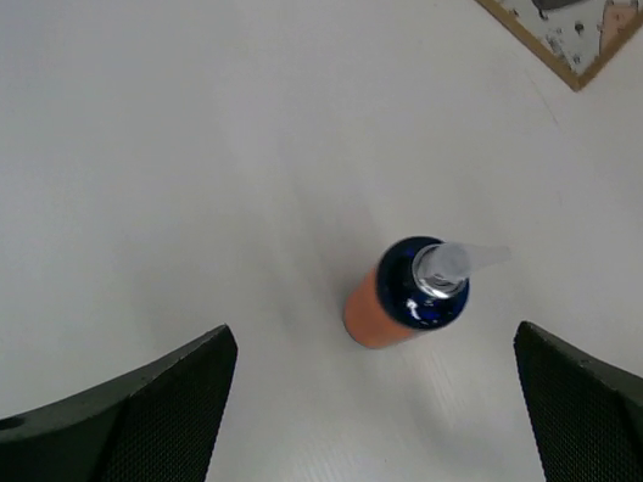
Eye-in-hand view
how far ahead along the gripper direction is the orange bottle @ (397, 300)
Give it in inches. Tell me briefly.
Answer: 3.1 in along the approach axis.
Does reaching the orange bottle @ (397, 300) mean moving the hand left or right? Answer in a sentence.
Answer: It's right for the orange bottle @ (397, 300).
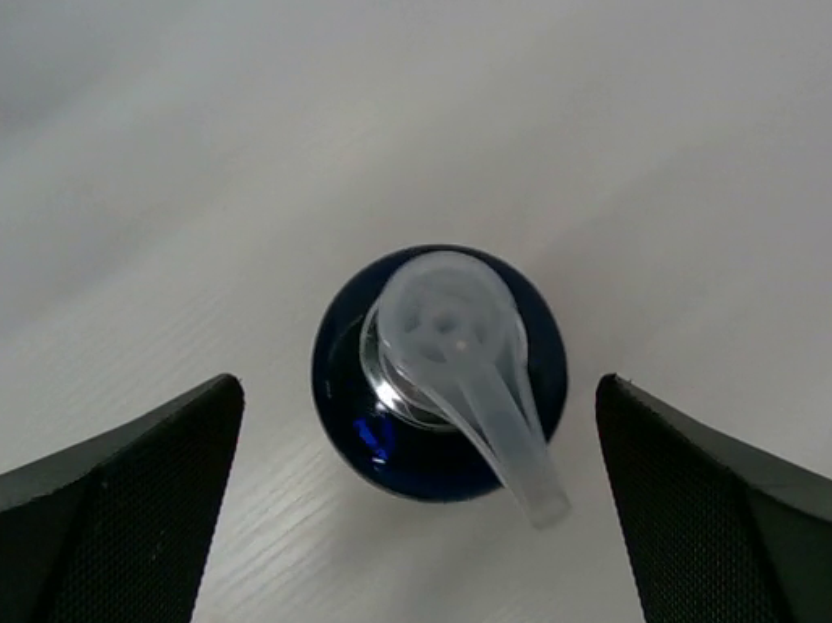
Does reaching the blue pump bottle @ (361, 413) mean moving the hand left or right? Answer in a sentence.
Answer: It's left for the blue pump bottle @ (361, 413).
